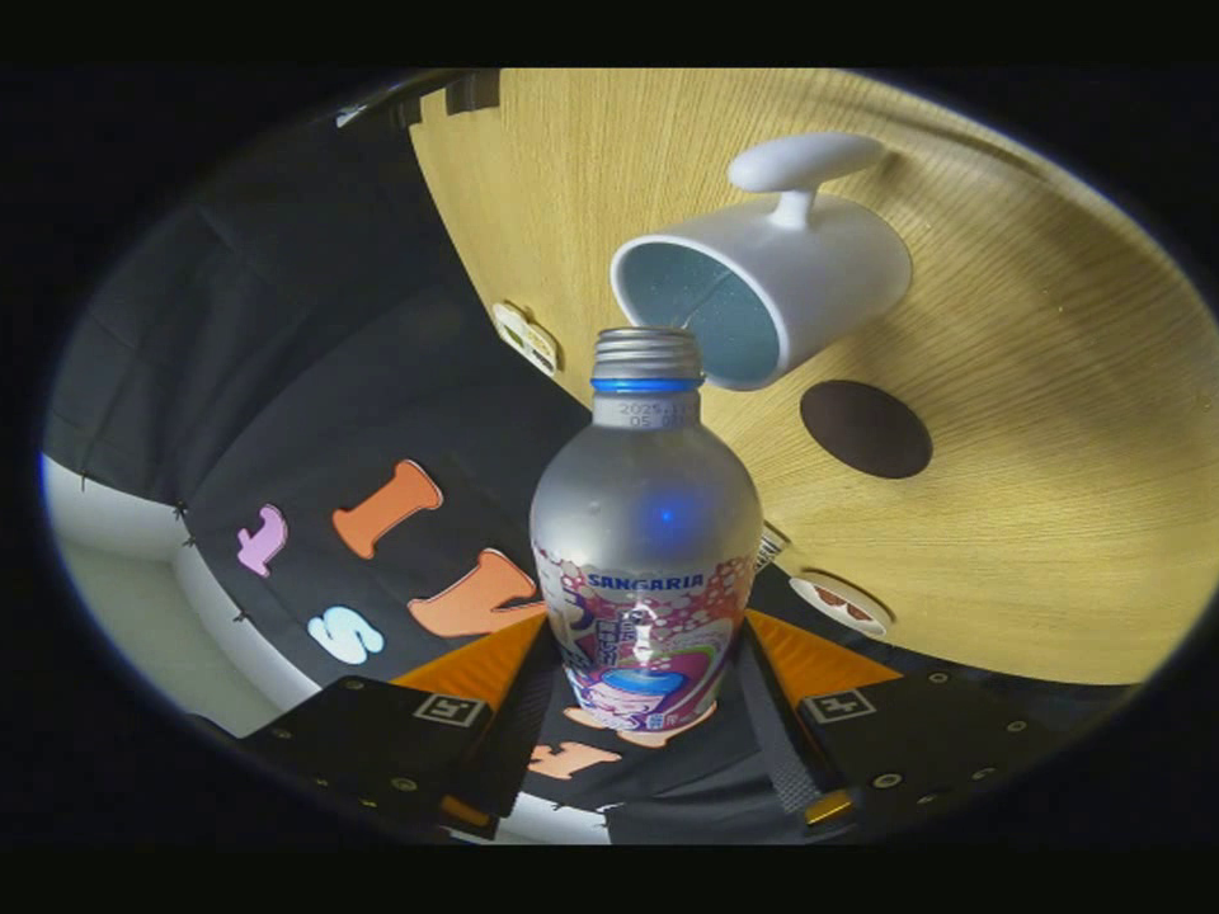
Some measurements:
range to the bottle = 9.3 cm
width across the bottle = 6.0 cm
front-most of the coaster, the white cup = The white cup
